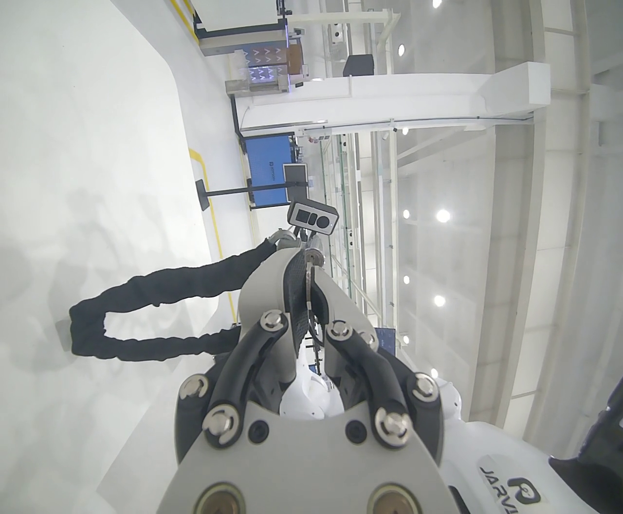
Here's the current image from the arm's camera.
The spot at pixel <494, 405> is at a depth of 3.9 meters.
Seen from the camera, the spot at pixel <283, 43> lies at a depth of 2.7 meters.
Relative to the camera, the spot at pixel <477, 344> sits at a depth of 3.8 meters.
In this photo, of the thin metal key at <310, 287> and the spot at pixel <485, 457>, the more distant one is the spot at pixel <485, 457>.
